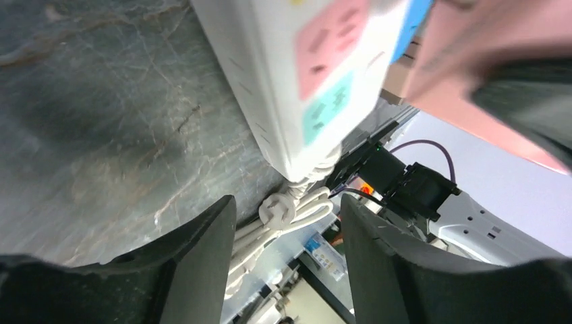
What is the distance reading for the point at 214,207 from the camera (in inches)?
4.75

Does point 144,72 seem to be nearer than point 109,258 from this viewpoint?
Yes

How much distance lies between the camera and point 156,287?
60 millimetres

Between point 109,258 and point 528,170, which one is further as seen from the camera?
point 528,170

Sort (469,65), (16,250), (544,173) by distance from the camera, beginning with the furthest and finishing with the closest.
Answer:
(544,173) > (16,250) > (469,65)

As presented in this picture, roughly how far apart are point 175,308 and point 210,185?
103mm

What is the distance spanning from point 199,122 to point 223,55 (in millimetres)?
39

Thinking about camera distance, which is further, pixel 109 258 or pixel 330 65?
pixel 109 258

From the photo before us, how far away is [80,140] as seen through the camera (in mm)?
87

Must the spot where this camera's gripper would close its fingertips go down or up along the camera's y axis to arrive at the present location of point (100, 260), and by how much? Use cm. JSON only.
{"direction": "down", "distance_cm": 2.8}

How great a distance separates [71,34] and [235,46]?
38 mm

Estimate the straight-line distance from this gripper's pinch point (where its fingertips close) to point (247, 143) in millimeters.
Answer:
41

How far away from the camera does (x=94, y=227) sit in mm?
118

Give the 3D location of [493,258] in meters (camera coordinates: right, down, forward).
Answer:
(0.246, 0.116, 0.351)

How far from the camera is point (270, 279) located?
2.456 ft

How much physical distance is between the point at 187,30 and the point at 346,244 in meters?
0.102

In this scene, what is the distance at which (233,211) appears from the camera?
14.1 centimetres

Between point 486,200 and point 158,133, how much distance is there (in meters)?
0.767

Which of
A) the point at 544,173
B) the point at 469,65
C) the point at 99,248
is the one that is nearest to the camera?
the point at 469,65

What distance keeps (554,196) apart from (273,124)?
2.380ft

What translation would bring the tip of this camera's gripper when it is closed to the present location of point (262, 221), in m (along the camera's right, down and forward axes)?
(-0.024, 0.035, 0.119)

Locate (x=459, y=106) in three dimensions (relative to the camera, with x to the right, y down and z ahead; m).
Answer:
(0.047, -0.016, 0.081)

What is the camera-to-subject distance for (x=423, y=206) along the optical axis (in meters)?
0.405

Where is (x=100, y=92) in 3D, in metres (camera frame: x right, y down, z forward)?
(-0.054, -0.020, 0.081)

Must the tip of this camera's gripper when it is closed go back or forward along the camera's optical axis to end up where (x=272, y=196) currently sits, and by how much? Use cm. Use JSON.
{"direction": "forward", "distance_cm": 11.0}

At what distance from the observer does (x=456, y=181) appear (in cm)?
70.6

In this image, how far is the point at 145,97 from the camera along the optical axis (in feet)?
0.308
